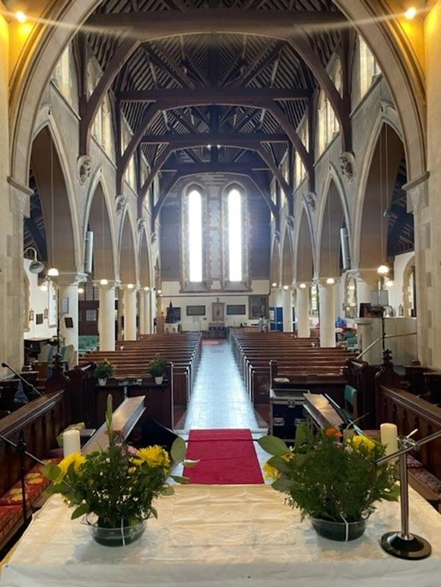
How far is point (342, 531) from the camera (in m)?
1.672
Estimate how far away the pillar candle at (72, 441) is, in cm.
245.7
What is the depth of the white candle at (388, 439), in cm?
242.8
